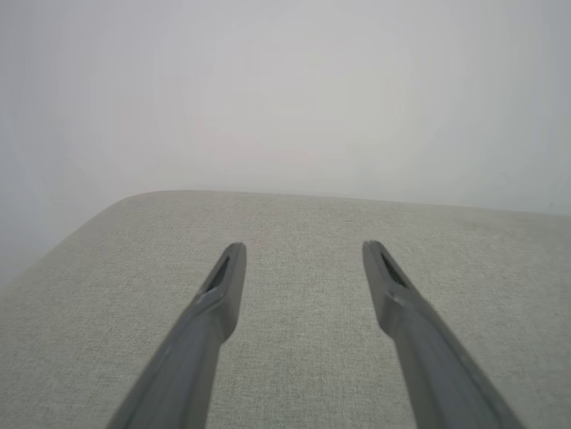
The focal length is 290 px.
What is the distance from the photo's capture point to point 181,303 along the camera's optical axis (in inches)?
11.36

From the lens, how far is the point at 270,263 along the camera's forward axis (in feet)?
1.098

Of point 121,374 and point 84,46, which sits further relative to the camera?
point 84,46

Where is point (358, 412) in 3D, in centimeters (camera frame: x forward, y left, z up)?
(20.3, -5.1, -13.8)

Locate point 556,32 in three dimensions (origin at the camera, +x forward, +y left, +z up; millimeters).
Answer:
(491, -515, 346)

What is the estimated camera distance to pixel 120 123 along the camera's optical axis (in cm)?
64.2

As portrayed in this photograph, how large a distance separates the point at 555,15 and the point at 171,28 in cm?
71.7

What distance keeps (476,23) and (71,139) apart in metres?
0.861

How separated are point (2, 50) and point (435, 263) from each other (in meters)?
0.865

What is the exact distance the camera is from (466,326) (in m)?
0.254

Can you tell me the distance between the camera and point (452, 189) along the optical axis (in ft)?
2.192

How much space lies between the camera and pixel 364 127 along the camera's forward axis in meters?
0.612

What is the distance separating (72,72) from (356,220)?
628mm

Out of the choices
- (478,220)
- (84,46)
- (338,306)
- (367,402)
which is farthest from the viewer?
(84,46)

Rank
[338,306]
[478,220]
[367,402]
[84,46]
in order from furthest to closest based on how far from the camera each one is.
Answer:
[84,46] > [478,220] > [338,306] > [367,402]

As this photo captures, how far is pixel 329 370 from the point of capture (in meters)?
0.227

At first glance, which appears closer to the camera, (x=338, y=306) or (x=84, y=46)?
(x=338, y=306)

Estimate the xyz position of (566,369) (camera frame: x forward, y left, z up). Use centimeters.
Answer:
(21.8, -22.8, -12.7)

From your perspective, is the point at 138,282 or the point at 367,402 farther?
the point at 138,282

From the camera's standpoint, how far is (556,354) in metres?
0.229

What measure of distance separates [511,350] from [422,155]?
485 millimetres

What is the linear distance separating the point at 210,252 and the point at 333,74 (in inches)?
16.65

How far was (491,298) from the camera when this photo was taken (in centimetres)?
28.0
